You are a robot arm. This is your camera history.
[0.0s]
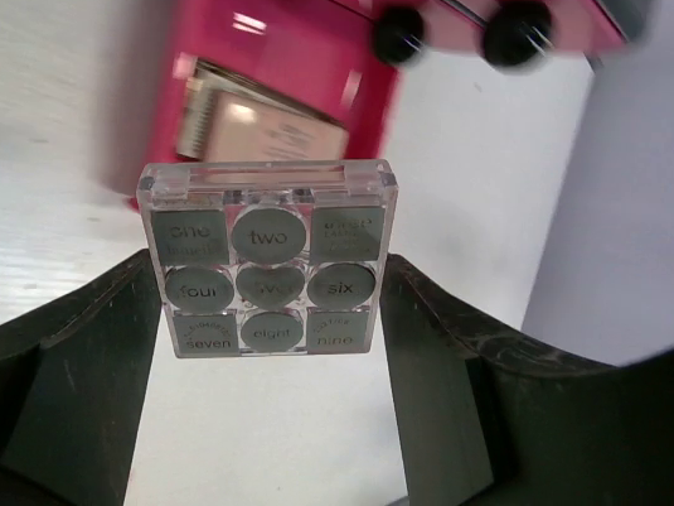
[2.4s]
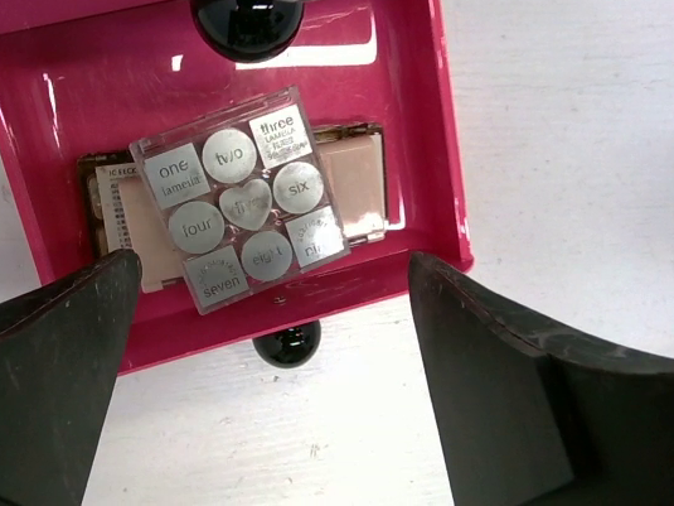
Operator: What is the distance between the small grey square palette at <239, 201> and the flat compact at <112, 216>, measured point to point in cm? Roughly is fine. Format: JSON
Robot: {"result_cm": 5}
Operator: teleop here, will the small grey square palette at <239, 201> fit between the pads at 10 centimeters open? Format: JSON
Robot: {"result": true}
